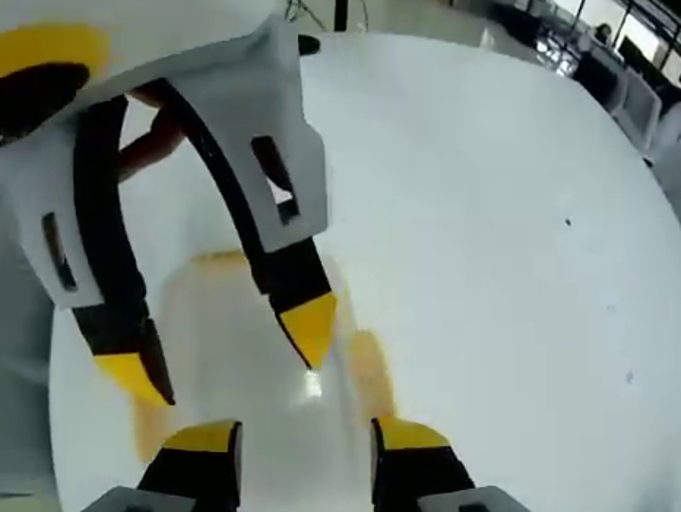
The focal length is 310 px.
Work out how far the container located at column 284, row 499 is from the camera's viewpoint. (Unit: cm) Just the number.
16.3
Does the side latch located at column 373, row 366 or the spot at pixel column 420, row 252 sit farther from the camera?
spot at pixel column 420, row 252
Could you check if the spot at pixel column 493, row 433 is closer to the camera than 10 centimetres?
No
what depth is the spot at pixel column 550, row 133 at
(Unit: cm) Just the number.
41.9
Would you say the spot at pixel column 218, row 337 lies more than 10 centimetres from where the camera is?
Yes
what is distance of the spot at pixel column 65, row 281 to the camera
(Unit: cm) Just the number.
6.9
